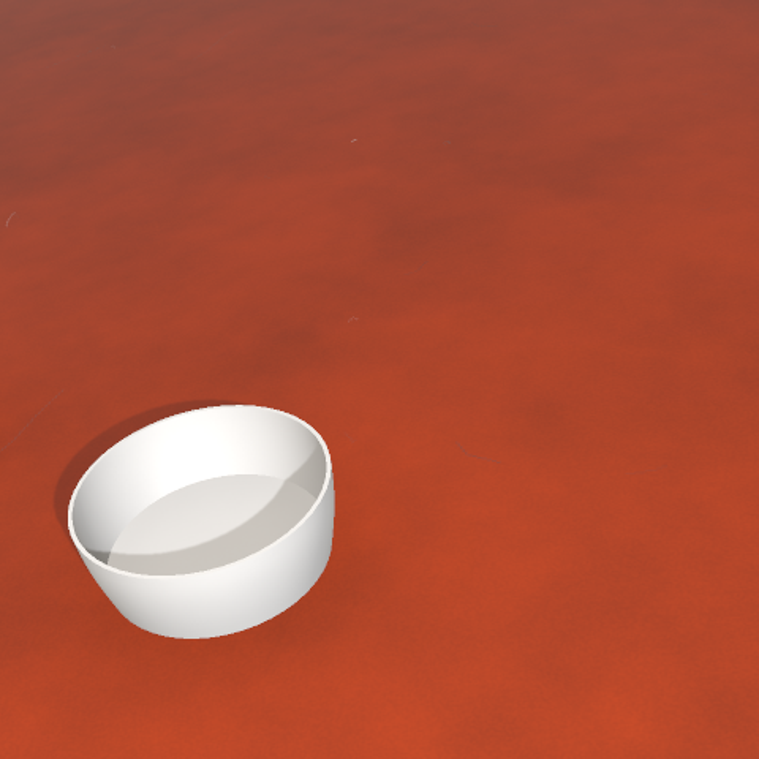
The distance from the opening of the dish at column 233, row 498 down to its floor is 2.0cm.
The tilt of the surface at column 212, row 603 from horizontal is 81 deg.
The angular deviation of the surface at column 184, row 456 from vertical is 10 deg.
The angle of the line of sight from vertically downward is 56 deg.
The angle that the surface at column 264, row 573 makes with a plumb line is 7 deg.
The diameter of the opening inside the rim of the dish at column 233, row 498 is 6.2cm.
